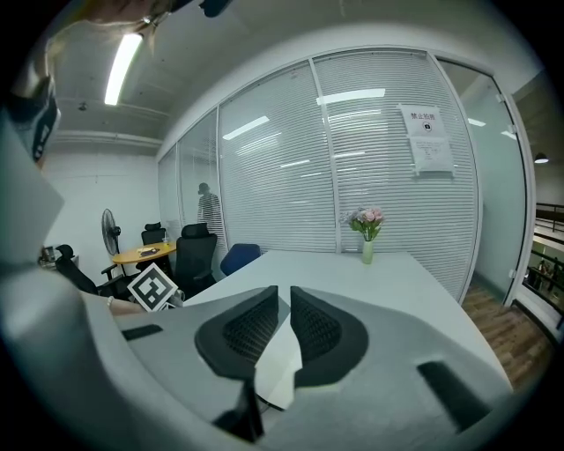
What's the range from the camera to the spot at pixel 398,287? Reply in plain English.
15.4 inches.
What's the range from the camera to the spot at pixel 328,222? Reply in plain English.
34.9 inches.
What's the range from the camera to the spot at pixel 225,182? Reply in plain English.
48.9 inches.
What's the range from the camera to the spot at pixel 165,211? Reply in plain English.
82.1 inches.
What's the range from the camera to the spot at pixel 346,259? Reply in plain English.
29.2 inches.
What's the range from the camera to the spot at pixel 232,168? Reply in plain English.
46.4 inches.
